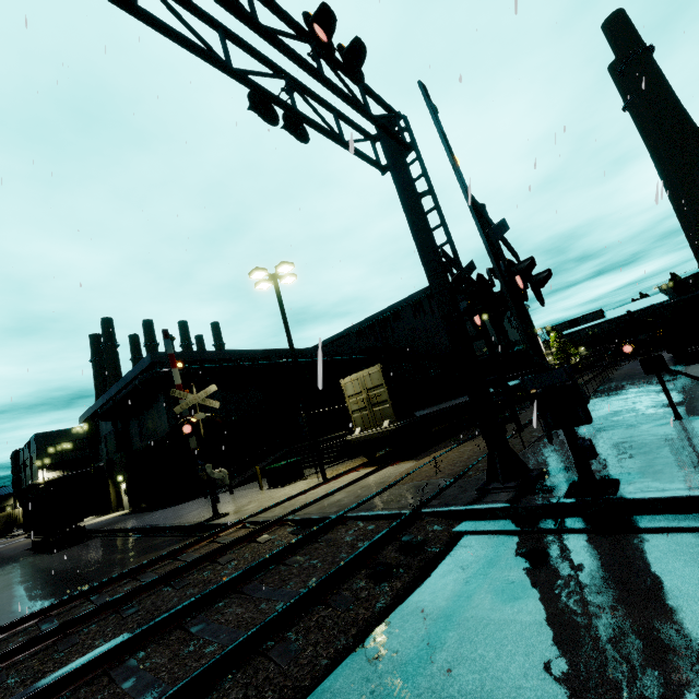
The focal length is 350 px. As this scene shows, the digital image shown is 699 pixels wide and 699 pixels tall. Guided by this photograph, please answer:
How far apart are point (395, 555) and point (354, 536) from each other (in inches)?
64.2

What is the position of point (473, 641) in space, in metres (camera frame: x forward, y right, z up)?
(3.33, 1.18, -2.78)

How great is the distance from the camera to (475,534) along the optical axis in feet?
18.8

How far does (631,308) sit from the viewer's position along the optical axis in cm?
6794

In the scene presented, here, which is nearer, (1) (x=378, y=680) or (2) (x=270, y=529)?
(1) (x=378, y=680)

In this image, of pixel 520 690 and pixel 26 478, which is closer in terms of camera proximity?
pixel 520 690

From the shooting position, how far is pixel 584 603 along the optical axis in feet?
11.2

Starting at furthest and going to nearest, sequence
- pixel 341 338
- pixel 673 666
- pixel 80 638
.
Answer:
pixel 341 338, pixel 80 638, pixel 673 666

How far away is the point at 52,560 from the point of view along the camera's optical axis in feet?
52.6

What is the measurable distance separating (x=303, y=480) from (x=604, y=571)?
593 inches

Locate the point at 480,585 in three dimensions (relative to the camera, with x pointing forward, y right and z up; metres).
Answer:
(4.23, 1.58, -2.86)

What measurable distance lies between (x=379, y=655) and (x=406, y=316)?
147 feet

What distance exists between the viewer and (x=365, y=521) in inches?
303

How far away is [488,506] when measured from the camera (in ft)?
19.7

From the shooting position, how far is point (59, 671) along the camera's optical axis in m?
5.11

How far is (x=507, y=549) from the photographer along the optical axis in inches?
194

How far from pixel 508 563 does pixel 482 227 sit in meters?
5.04

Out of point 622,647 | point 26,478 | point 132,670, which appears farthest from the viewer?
point 26,478

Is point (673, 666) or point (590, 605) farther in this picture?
point (590, 605)

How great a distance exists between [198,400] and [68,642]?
343 inches

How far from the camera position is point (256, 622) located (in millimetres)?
4691

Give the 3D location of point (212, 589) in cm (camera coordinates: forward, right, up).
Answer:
(566, -222, -388)

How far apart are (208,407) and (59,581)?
16.8 meters
